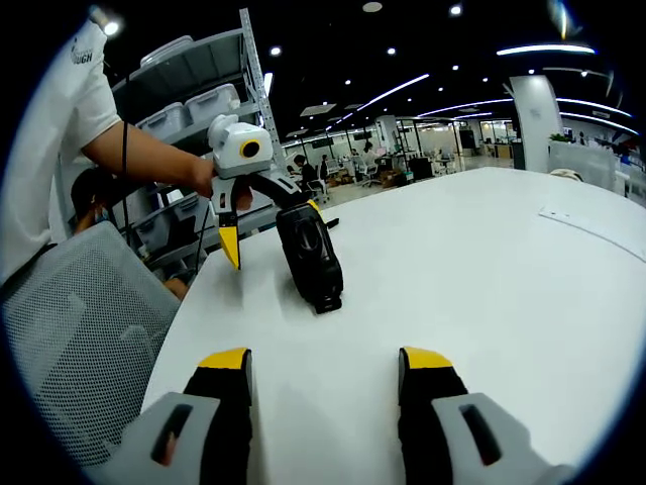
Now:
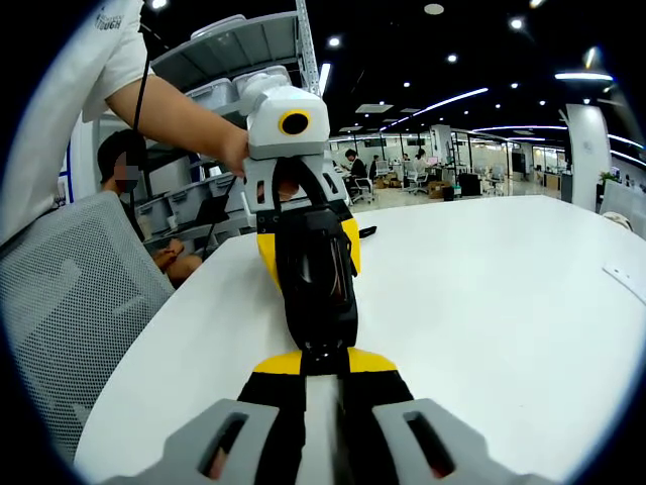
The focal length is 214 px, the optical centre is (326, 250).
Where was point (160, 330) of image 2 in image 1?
[184, 332]
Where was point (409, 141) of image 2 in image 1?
[356, 136]
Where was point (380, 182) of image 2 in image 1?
[332, 180]
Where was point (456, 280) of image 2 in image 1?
[408, 243]
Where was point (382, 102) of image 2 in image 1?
[325, 102]
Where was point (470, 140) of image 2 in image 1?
[416, 126]
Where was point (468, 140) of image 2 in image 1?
[414, 126]
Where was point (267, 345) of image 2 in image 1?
[283, 311]
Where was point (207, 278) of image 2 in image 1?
[208, 285]
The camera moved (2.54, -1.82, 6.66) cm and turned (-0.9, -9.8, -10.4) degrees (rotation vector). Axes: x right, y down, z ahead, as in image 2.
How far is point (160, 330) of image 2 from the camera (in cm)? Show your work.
Match in image 1: (184, 332)
Lens distortion: too large to triangulate
Estimated depth ≈ 16.0 cm
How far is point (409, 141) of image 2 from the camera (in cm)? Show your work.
Match in image 1: (356, 136)
Lens distortion: too large to triangulate
Estimated depth ≈ 514.2 cm
